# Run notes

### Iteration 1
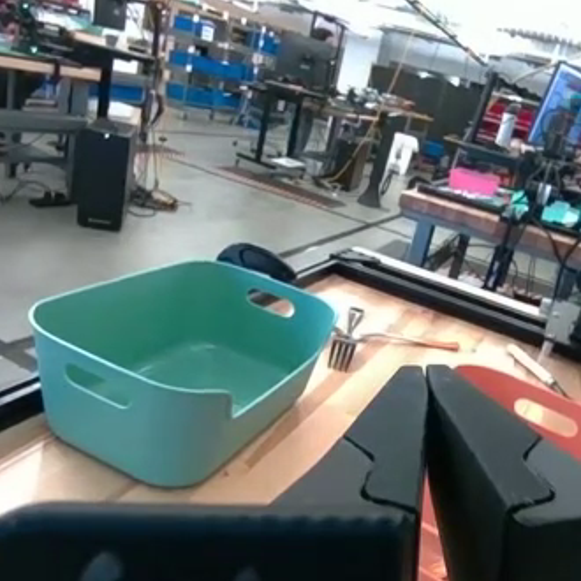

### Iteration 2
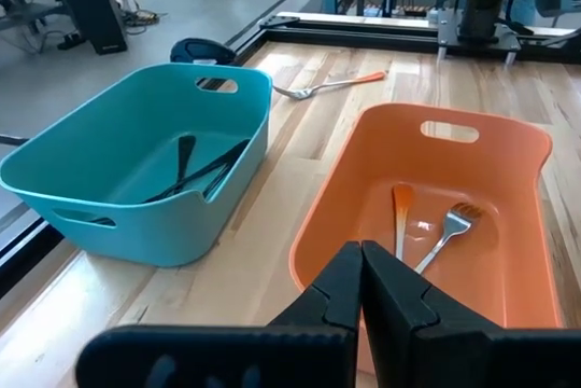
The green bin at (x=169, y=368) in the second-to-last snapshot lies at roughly 18.4 inches from the camera.
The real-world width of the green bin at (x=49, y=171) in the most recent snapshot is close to 8.2 inches.
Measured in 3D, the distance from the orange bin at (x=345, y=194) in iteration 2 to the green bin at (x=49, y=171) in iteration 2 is 9.1 inches.
